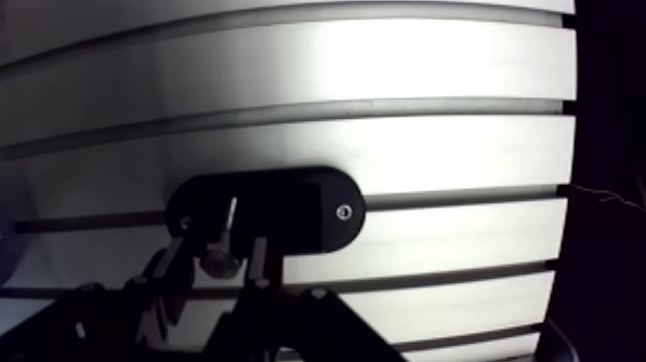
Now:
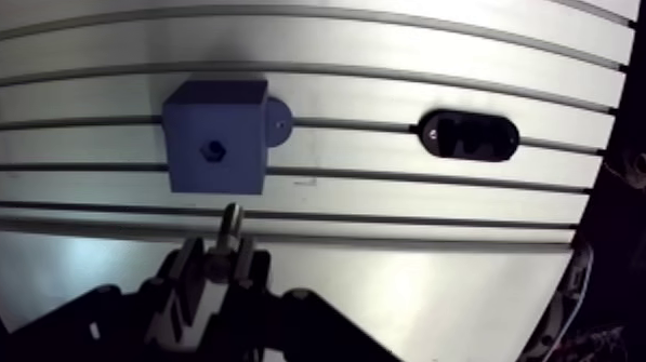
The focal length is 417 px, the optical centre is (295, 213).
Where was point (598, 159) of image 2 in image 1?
[562, 203]
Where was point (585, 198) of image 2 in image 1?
[550, 277]
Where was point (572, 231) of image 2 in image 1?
[536, 335]
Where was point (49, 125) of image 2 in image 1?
out of view
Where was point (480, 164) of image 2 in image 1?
[306, 259]
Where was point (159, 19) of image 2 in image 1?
out of view
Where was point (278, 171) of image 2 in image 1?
[31, 293]
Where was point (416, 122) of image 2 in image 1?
[161, 206]
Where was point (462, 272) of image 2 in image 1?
out of view
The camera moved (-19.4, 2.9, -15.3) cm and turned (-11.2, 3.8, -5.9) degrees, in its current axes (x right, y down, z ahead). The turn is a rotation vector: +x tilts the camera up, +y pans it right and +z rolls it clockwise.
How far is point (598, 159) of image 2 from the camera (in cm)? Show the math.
In image 1: (562, 203)
Lens distortion: too large to triangulate
Estimated depth ≈ 37.2 cm
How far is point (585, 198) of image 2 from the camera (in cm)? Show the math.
In image 1: (550, 277)
Lens distortion: too large to triangulate
Estimated depth ≈ 39.9 cm
